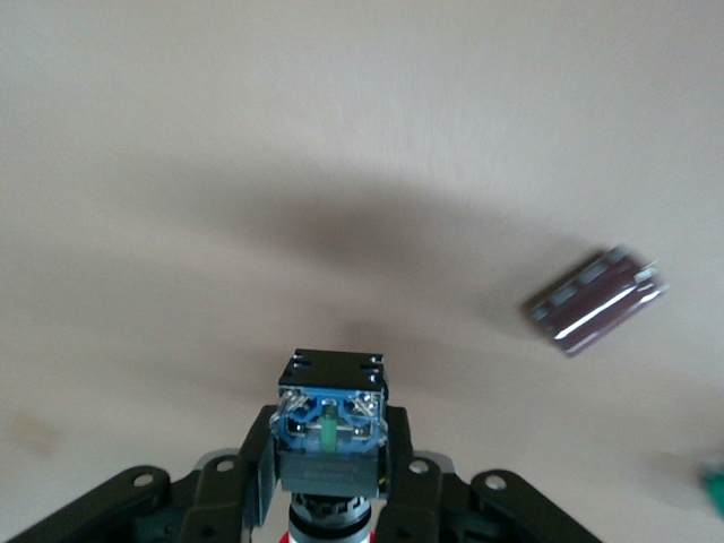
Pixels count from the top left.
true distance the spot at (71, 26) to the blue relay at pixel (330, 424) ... 21.8 cm.
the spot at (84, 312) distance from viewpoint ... 23.6 cm.
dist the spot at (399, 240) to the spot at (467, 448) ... 12.4 cm.
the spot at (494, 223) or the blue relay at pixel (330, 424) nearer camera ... The blue relay at pixel (330, 424).
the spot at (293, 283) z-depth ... 22.8 cm.
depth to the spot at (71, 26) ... 20.5 cm.
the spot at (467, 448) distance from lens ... 24.5 cm.
